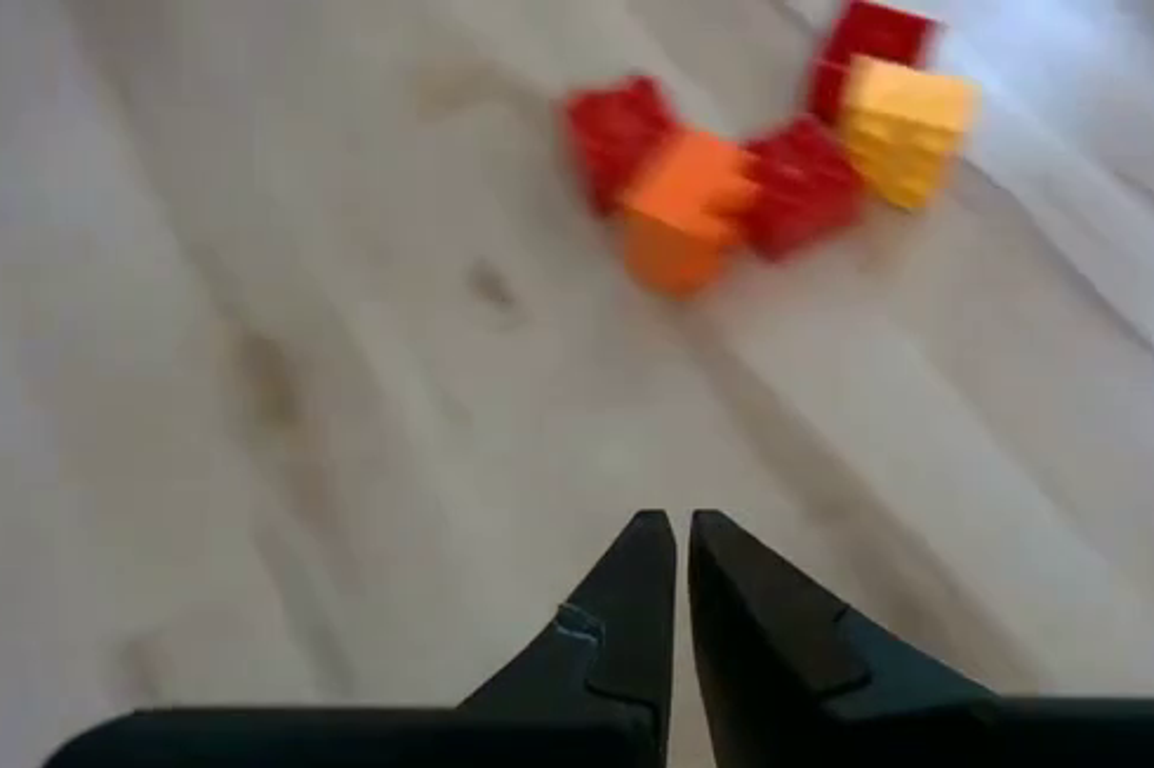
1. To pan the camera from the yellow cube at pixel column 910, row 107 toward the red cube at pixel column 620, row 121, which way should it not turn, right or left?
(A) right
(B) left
(A) right
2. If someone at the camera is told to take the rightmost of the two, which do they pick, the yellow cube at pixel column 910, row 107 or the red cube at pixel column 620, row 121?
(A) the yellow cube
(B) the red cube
(A) the yellow cube
